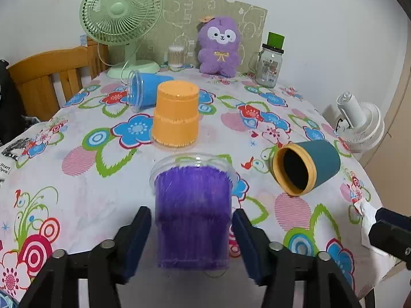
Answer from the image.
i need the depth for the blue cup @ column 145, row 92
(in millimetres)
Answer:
About 276 millimetres
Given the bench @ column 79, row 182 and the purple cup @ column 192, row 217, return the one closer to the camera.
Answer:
The purple cup
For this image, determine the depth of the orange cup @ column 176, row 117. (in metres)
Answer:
About 0.208 metres
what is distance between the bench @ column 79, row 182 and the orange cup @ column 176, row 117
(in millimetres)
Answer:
About 146 millimetres
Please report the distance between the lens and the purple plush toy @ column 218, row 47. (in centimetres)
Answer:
About 44.7 centimetres
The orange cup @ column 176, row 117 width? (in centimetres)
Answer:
About 6.0 centimetres
